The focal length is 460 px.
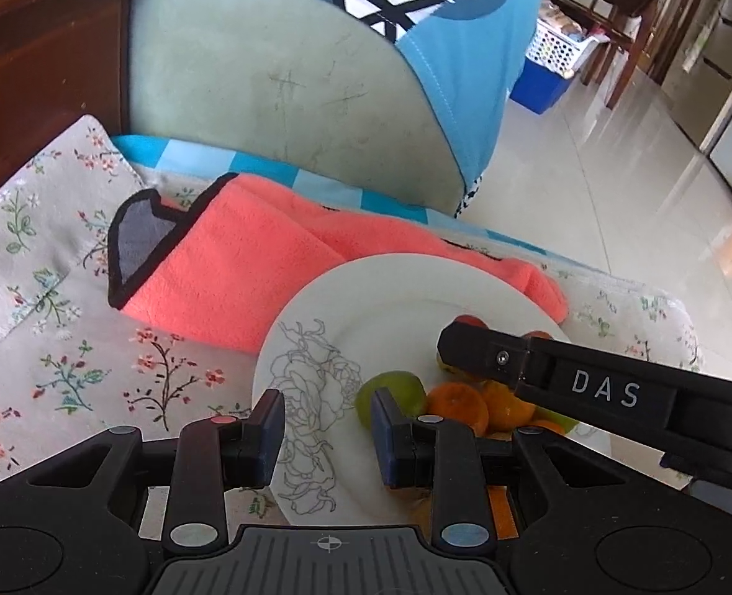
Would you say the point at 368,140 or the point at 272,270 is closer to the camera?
the point at 272,270

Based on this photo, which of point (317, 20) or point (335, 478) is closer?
point (335, 478)

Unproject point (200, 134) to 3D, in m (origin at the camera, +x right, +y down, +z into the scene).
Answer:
(-0.144, -0.144, 0.373)

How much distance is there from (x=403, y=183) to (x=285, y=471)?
10.38 inches

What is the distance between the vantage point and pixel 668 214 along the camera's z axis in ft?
4.67

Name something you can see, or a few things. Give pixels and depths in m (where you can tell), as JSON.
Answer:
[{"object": "green fruit", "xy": [398, 391]}, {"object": "white plate", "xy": [330, 287], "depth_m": 0.253}, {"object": "pink towel", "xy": [230, 269], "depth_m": 0.239}]

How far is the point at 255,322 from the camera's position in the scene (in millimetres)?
236

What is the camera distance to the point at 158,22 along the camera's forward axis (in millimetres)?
304

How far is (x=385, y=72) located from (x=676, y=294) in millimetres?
1149

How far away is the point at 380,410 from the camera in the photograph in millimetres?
123

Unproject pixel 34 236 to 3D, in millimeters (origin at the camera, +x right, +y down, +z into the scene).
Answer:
(-199, -36, 226)

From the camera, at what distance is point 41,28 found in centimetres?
19.9

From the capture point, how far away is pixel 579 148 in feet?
4.87

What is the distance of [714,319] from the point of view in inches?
42.62

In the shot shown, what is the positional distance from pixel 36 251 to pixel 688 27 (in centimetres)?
483.0

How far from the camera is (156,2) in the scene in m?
0.29

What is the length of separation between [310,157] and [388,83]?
9.6 centimetres

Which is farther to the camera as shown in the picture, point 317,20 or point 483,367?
point 317,20
